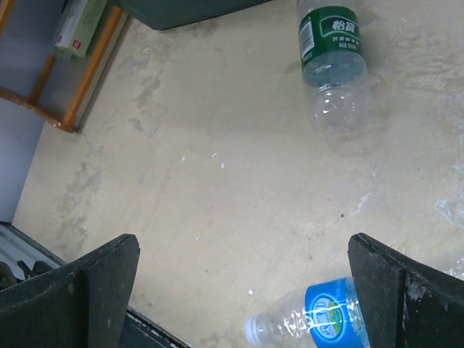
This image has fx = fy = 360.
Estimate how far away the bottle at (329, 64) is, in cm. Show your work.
Real size ≈ 6.0 cm
Endpoints: (303, 69), (364, 59)
Apparent size = √((364 - 303)² + (69 - 59)²) = 62 px
Distance = focal length · real size / apparent size = 360 · 6.0 / 62 = 34.8 cm
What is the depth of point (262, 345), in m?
0.360
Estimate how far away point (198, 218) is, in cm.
47.4
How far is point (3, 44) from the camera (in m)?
0.671
